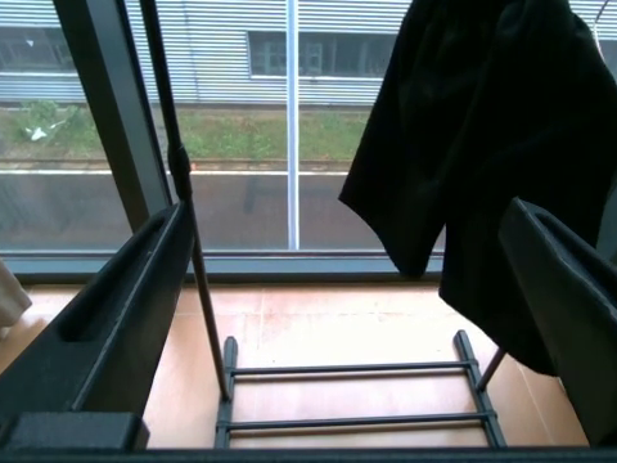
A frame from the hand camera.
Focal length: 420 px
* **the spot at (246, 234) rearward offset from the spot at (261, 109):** 13.5 inches
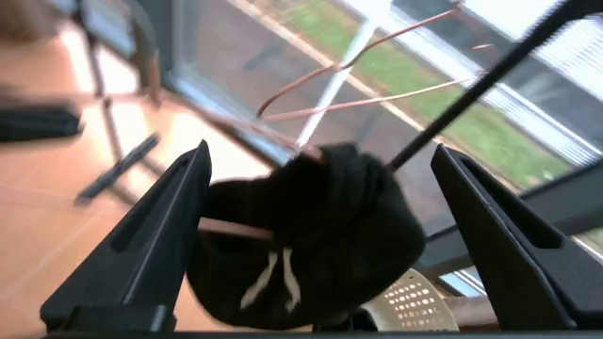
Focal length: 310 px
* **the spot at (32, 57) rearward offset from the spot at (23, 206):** 12.8 inches
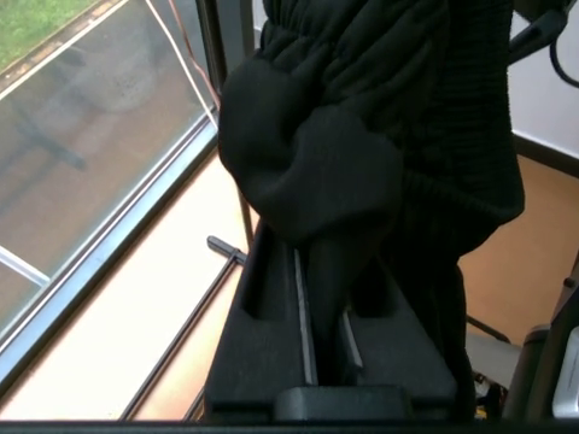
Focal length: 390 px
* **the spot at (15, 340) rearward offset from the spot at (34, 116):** 12.2 inches
